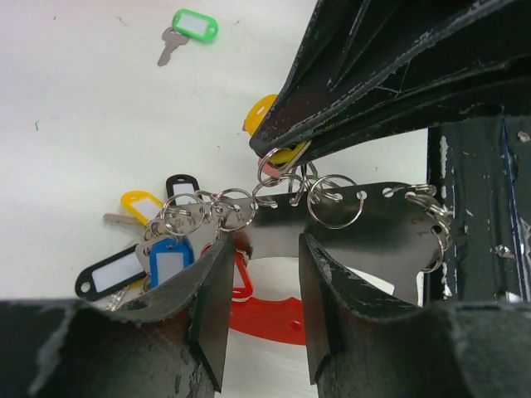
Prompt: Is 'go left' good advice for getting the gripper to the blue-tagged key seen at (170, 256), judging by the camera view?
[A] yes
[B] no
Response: A

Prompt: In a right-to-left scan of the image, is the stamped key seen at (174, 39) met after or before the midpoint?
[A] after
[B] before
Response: A

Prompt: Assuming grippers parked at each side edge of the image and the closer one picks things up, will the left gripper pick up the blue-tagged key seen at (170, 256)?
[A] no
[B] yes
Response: B

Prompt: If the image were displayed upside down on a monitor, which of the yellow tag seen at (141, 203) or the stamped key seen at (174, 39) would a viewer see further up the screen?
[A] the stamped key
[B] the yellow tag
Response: B

